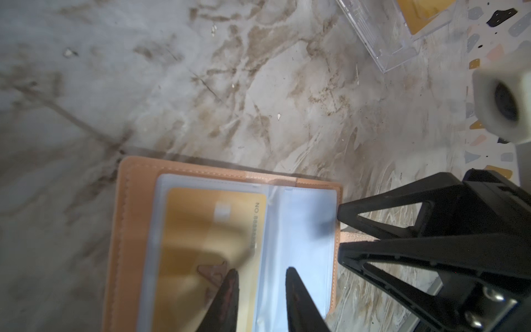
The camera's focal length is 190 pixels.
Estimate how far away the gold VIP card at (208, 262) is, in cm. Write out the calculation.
Physical span ~ 5.6 cm
Opposite edges: (160, 257), (258, 268)
Span in the image = sqrt((258 - 160)**2 + (268 - 257)**2) = 99 px
Distance from the camera = focal length * physical span / span in the image = 190 * 5.6 / 99 = 10.7 cm
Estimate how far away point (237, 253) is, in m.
0.11
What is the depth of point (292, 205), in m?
0.13
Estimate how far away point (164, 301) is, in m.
0.09
